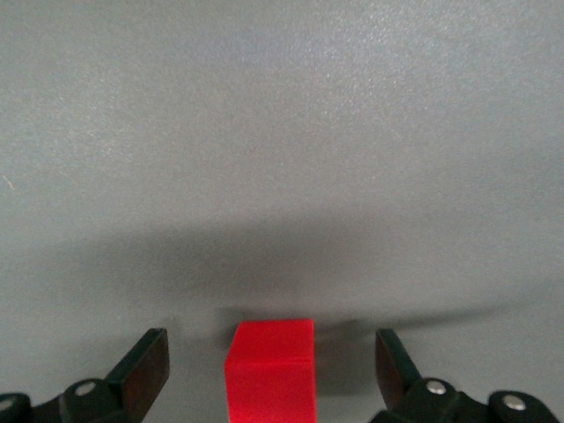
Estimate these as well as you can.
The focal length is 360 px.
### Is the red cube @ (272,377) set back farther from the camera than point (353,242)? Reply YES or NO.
NO

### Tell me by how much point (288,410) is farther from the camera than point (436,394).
Point (288,410) is 3 cm farther back.

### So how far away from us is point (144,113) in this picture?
16 cm or so.

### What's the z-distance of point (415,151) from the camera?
Maybe 15 cm.

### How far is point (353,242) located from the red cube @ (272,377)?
Estimated: 7 cm.

